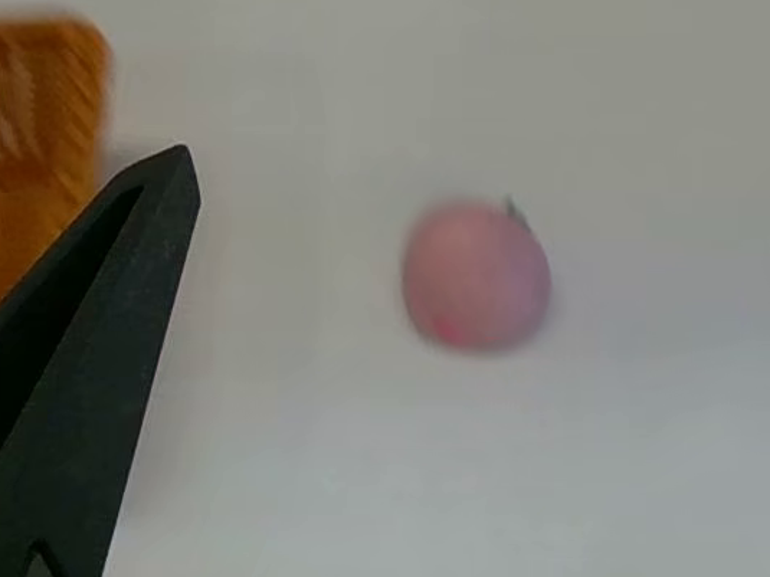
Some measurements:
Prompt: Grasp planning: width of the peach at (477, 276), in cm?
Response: 6.5 centimeters

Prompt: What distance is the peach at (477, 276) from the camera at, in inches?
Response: 14.9 inches

